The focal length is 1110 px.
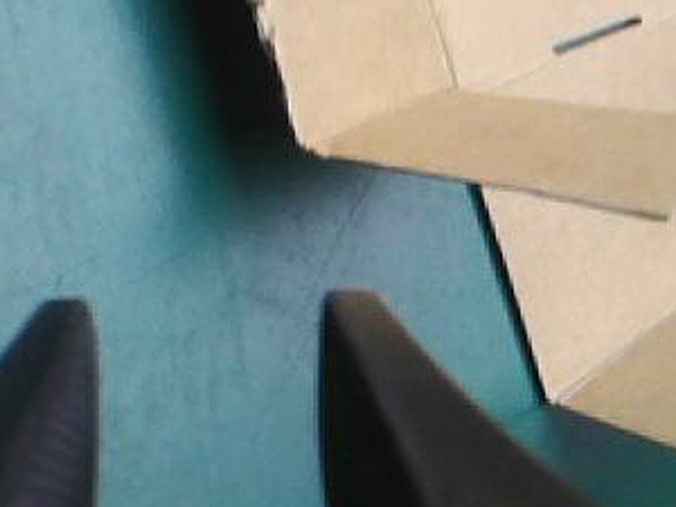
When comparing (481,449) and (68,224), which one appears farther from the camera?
(68,224)

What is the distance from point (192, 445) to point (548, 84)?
7.77 inches

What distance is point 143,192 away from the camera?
0.954 ft

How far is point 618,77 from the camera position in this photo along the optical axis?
44.3cm

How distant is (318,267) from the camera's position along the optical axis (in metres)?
0.330

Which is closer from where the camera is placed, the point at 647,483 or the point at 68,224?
the point at 68,224

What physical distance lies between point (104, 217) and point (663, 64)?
0.897 ft

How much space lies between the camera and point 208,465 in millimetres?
296

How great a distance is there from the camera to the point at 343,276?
13.22 inches

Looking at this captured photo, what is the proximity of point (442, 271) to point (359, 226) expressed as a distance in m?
0.037

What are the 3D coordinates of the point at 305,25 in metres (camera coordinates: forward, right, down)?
(0.300, -0.008, -0.062)

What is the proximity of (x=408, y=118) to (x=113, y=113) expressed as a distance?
0.287 feet

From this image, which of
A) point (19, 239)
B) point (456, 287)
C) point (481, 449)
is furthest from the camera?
point (456, 287)

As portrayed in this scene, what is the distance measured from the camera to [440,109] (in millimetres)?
335

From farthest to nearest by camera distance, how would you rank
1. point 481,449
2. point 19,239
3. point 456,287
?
point 456,287 → point 19,239 → point 481,449

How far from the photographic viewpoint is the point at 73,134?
278 mm

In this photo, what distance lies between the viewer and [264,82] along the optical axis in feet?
1.063

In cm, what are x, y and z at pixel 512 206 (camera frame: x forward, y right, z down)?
(38.9, 5.9, -1.7)

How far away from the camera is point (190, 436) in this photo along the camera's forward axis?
11.52 inches

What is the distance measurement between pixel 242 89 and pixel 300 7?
3.3 cm

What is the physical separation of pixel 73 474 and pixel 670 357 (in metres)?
0.342

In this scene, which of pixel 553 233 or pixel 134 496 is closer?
pixel 134 496

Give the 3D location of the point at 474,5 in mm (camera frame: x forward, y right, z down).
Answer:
(389, 48, -86)
